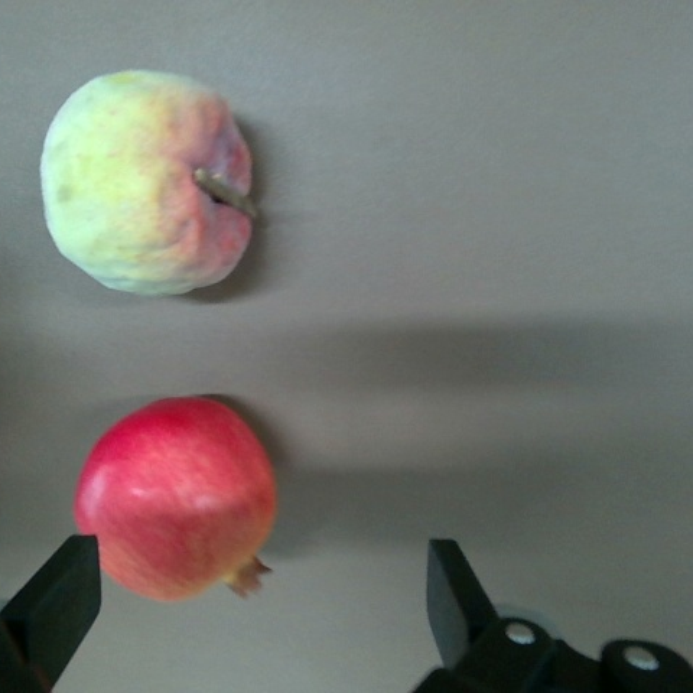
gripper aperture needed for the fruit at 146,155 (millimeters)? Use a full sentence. Side to side, the width of the fruit at 146,155 is about 75mm.
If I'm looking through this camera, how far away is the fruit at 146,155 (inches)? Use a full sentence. From the lens, the fruit at 146,155 is about 7in away.
